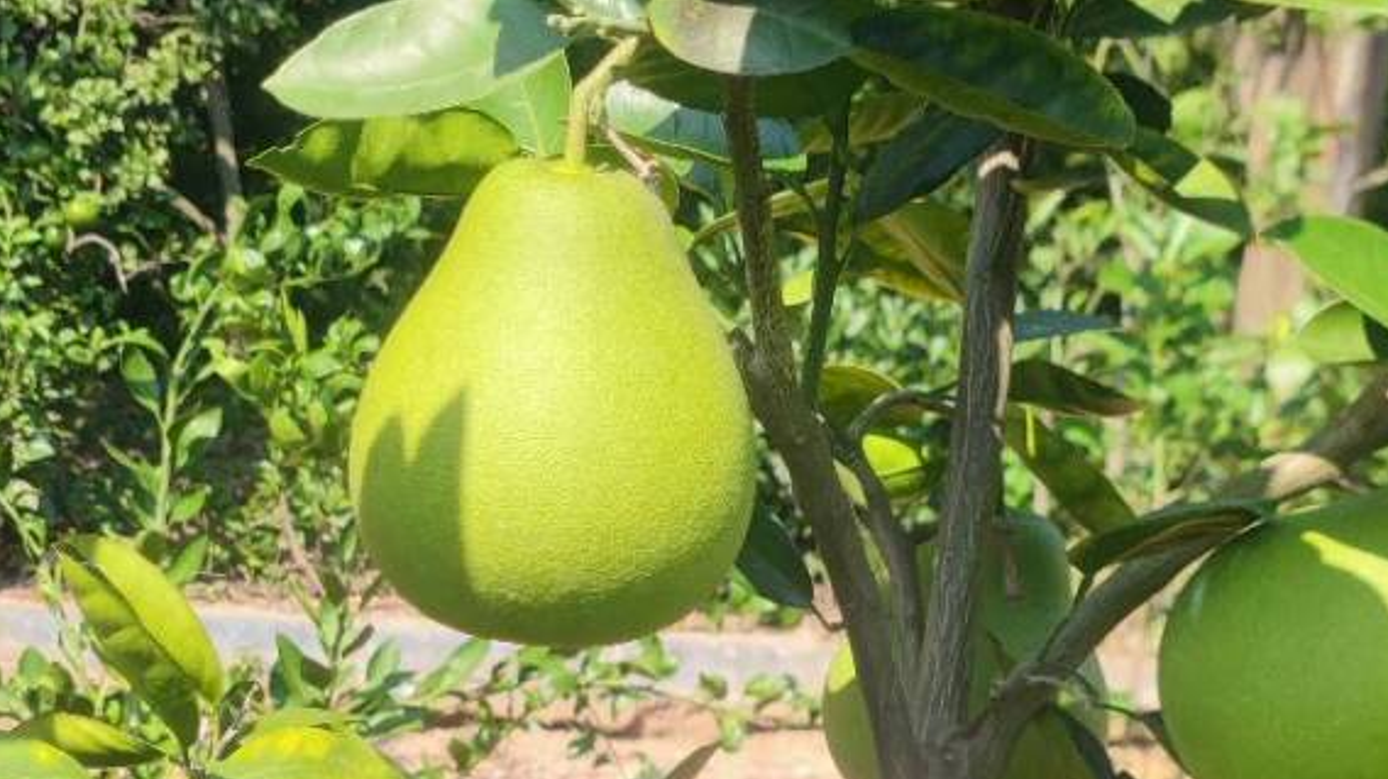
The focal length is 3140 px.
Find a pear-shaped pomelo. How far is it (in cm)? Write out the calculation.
Pixel: (558, 418)
Opposite edges: (543, 650), (570, 164)
Size in pixels = √((570 − 543)² + (650 − 164)²) = 487 px
True size ≈ 14.6 cm
Distance from the camera = focal length × true size ÷ size in pixels = 3140 × 14.6 ÷ 487 = 94.1 cm
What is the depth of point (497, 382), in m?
0.93
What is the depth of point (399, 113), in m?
1.02
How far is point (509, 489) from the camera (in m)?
0.93
